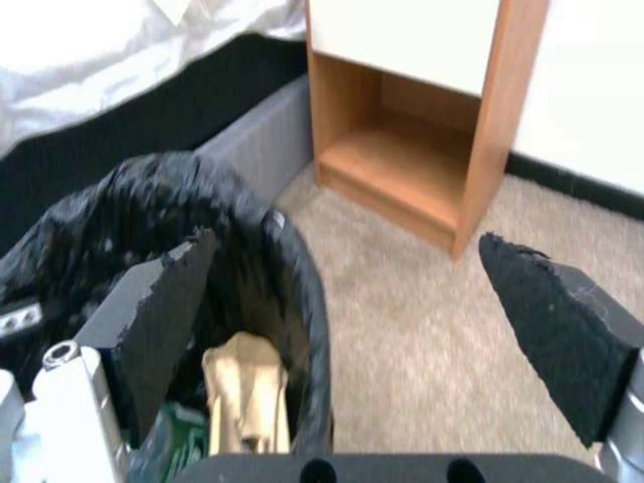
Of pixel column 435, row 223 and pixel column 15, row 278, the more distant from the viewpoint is pixel column 435, row 223.
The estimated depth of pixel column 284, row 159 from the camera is 844 mm.
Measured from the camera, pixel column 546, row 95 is 736 mm away.
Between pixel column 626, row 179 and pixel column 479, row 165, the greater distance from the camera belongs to pixel column 626, row 179.
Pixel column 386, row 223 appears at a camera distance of 786 mm.
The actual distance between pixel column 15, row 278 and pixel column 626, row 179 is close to 1026 mm.
